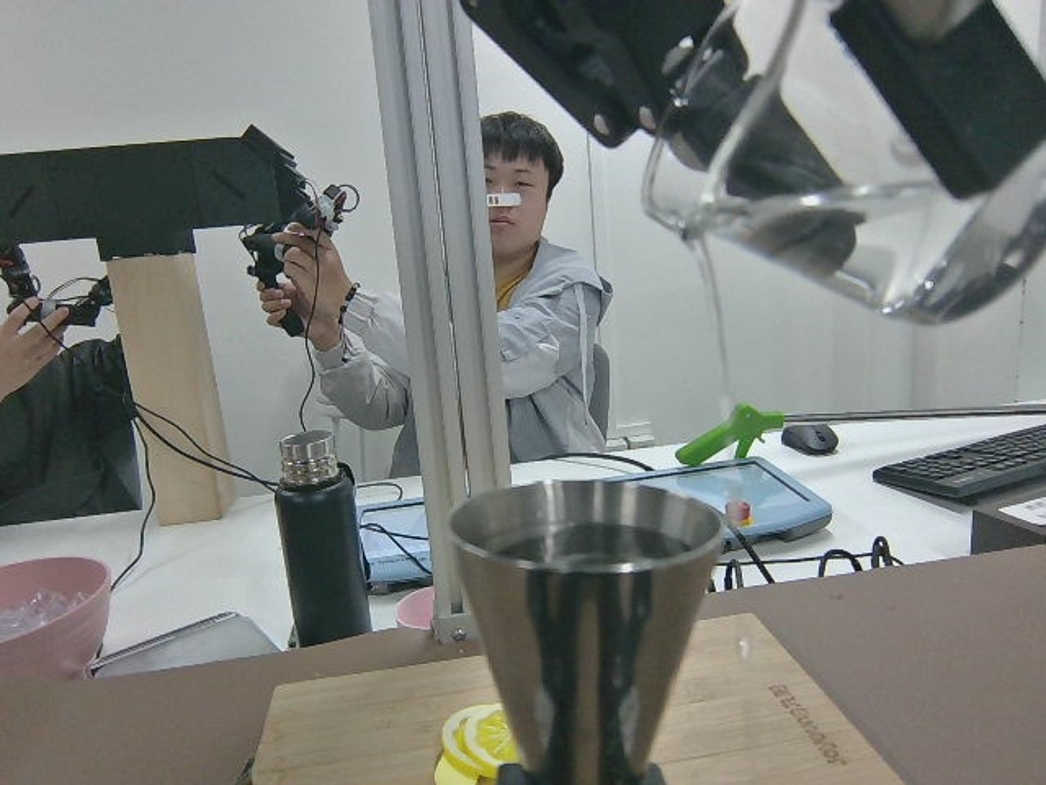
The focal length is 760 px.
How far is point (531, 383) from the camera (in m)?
1.268
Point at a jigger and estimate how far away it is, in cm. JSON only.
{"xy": [582, 573], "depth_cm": 13.8}
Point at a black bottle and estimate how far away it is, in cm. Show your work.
Location: (317, 491)
Opposite edges: (281, 542), (357, 530)
Span in pixels = sqrt((357 - 281)**2 + (542 - 530)**2) = 77 px
True span ~ 6.7 cm
Depth = focal length * true span / span in pixels = 760 * 6.7 / 77 = 66.1 cm
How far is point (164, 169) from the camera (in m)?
1.033
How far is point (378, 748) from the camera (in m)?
0.428
